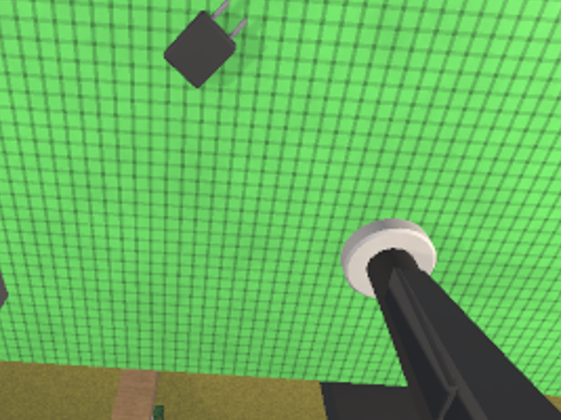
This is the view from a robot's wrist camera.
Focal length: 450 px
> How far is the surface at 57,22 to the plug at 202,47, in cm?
11.5 centimeters.
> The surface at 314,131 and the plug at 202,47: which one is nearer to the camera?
The plug at 202,47.
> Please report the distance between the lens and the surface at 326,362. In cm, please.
57.5 centimeters.
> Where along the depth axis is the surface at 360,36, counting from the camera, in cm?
36.5 centimeters.
